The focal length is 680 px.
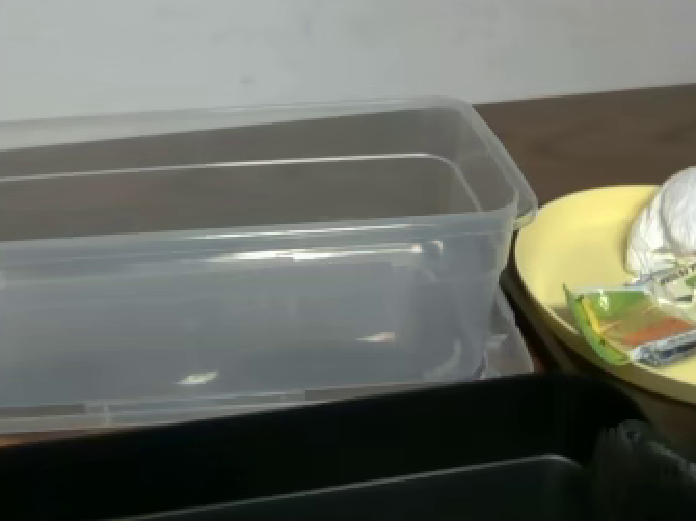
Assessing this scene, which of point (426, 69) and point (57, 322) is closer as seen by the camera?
point (57, 322)

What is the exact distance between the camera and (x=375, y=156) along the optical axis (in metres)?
0.39

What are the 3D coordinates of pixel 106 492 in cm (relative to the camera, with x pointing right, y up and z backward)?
(-9.7, -9.3, -26.5)

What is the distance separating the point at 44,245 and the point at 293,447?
129 millimetres

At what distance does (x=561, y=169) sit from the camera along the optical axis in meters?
0.52

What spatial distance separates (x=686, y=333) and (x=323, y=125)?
0.21 meters

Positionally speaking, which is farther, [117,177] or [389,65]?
[389,65]

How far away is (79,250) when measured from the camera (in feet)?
0.85

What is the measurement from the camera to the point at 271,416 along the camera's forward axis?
0.884 ft

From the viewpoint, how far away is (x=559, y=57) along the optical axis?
61.7cm

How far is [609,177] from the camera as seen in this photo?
50.8 centimetres

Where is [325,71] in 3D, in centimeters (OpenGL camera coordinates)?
(-2.1, 16.4, -58.0)

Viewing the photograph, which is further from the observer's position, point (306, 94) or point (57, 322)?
point (306, 94)

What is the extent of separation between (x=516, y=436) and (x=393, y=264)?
89 millimetres

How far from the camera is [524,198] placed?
0.935 ft

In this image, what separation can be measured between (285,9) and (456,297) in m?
0.34

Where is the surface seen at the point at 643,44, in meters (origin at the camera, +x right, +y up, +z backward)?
(0.264, 0.196, -0.627)

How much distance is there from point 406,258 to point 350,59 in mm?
341

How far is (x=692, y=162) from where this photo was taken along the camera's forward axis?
527 millimetres

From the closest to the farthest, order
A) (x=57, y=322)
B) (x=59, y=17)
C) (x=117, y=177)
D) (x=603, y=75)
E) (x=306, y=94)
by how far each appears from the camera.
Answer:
(x=57, y=322), (x=117, y=177), (x=59, y=17), (x=306, y=94), (x=603, y=75)

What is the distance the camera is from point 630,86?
648 mm

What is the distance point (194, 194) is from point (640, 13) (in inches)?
17.58

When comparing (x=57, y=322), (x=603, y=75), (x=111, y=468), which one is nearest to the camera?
(x=111, y=468)
